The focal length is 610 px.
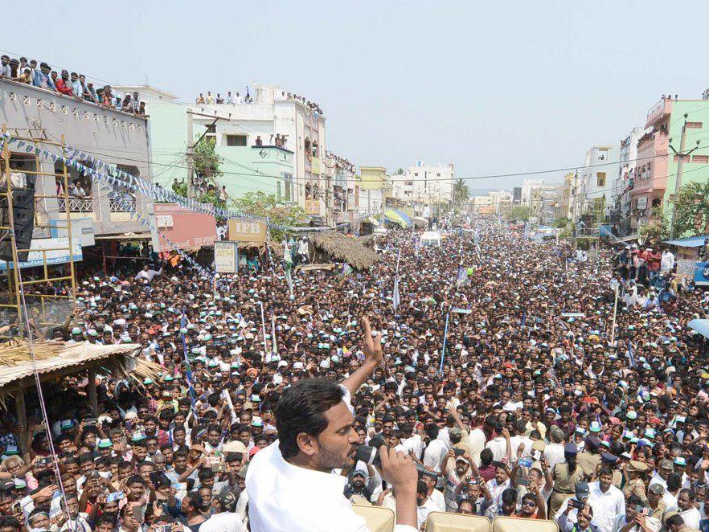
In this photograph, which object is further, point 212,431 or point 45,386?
point 45,386

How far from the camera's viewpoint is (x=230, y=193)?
116 feet

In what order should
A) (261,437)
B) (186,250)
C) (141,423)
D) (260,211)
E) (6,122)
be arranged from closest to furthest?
(261,437) → (141,423) → (6,122) → (186,250) → (260,211)

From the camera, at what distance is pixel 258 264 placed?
25.7 metres

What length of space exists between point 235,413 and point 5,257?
5122 mm

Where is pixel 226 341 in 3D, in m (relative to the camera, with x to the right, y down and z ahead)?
(-2.80, 1.64, 13.29)

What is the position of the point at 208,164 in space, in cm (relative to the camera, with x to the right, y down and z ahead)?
(-760, -528, 3156)

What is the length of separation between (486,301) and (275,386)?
1149cm

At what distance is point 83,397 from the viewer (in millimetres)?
9976

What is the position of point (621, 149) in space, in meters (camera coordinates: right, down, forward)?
(27.42, -11.95, 64.17)

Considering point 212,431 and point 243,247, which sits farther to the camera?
point 243,247

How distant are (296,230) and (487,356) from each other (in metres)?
17.4

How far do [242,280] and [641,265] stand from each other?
17.0 meters

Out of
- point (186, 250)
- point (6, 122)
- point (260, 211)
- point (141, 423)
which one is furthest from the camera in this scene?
point (260, 211)

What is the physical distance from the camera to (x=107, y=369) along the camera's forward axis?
9118mm

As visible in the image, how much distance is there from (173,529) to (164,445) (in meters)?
2.72

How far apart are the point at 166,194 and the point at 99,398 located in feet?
23.1

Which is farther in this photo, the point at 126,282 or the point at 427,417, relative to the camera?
the point at 126,282

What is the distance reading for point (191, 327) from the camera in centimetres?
1409

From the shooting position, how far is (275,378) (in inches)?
414

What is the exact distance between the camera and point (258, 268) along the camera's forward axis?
83.3 ft

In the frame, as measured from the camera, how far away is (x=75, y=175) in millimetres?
18943

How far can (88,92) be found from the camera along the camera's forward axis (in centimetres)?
1932
